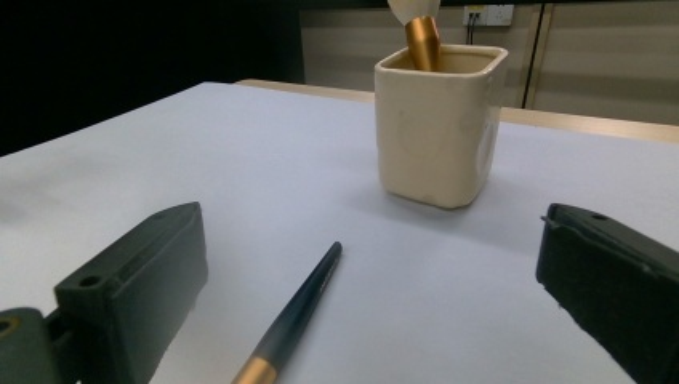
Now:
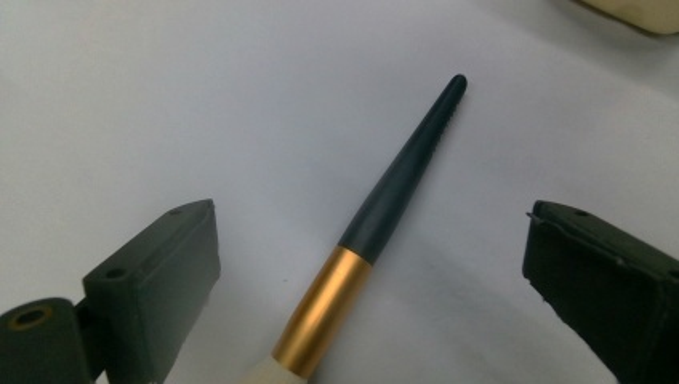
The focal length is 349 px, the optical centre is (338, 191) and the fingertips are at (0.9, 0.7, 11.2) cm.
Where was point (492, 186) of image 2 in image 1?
[368, 306]
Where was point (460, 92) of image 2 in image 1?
[338, 251]
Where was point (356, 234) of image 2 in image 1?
[264, 347]
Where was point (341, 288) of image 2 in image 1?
out of view
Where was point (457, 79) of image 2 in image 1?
[335, 244]
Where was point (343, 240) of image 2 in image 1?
[255, 353]
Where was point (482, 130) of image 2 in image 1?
[356, 273]
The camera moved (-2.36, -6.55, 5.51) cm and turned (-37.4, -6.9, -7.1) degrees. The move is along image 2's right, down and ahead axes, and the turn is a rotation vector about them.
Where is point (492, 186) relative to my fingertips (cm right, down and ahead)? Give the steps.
Same point in image 1: (368, 306)
Lens distortion: small
Corrected for the turn = (368, 306) rotated by (37.4, 6.9, 7.1) degrees = (412, 76)
Parallax in y = 76 − 186 = -110 px
Pixels from centre = 76 − 191 = -115 px
Depth = (focal length × move down − pixels from centre × move ahead) ÷ parallax = (349 × (-6.55) − (-115) × 5.51) ÷ (-110) = (-2285.95 − (-633.65)) ÷ (-110) = -1652.3 ÷ (-110) = 15.0 cm
Right of the camera = (x − centre x) × depth ÷ focal length = (492 − 338) × 15.0 ÷ 349 = 6.6 cm
Down from the camera = (y − centre y) × depth ÷ focal length = (186 − 191) × 15.0 ÷ 349 = -0.2 cm
Offset = (right, down, depth) − fingertips = (6.6, -0.2, 15.0) − (0.9, 0.7, 11.2) = (5.7, -0.9, 3.8) cm
Between the fingers? no
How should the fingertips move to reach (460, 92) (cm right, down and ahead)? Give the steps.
Same point in image 1: (338, 251)
Lens distortion: small
Corrected for the turn = (338, 251) rotated by (37.4, 6.9, 7.1) degrees = (392, 11)
Parallax in y = 11 − 92 = -81 px
Pixels from centre = 11 − 191 = -180 px
Depth = (focal length × move down − pixels from centre × move ahead) ÷ parallax = (349 × (-6.55) − (-180) × 5.51) ÷ (-81) = (-2285.95 − (-991.8)) ÷ (-81) = -1294.15 ÷ (-81) = 16.0 cm
Right of the camera = (x − centre x) × depth ÷ focal length = (460 − 338) × 16.0 ÷ 349 = 5.6 cm
Down from the camera = (y − centre y) × depth ÷ focal length = (92 − 191) × 16.0 ÷ 349 = -4.5 cm
Offset = (right, down, depth) − fingertips = (5.6, -4.5, 16.0) − (0.9, 0.7, 11.2) = (4.7, -5.2, 4.8) cm
Between the fingers? no
